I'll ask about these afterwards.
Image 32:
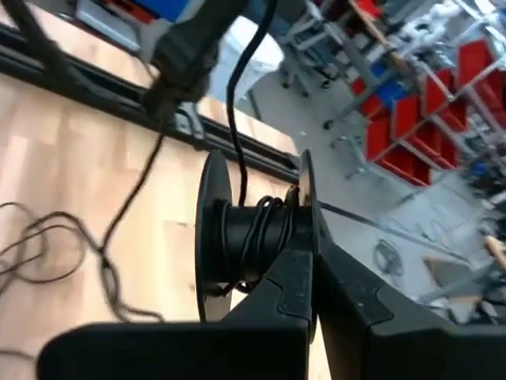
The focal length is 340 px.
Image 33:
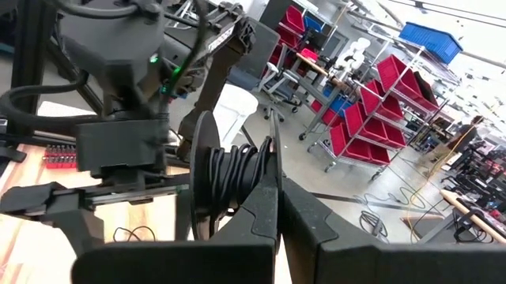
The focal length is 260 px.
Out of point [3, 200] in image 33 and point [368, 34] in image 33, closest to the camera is point [3, 200] in image 33.
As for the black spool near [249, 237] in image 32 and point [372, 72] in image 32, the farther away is point [372, 72] in image 32.
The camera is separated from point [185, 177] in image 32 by 0.56 m.
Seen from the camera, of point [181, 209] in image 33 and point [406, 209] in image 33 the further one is point [406, 209] in image 33.
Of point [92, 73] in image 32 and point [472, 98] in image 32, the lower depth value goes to point [92, 73] in image 32.
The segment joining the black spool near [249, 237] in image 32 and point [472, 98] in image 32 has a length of 3.22 m.
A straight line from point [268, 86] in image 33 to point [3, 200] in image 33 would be 3.62 m long.
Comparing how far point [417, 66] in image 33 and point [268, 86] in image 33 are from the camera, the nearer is point [417, 66] in image 33.
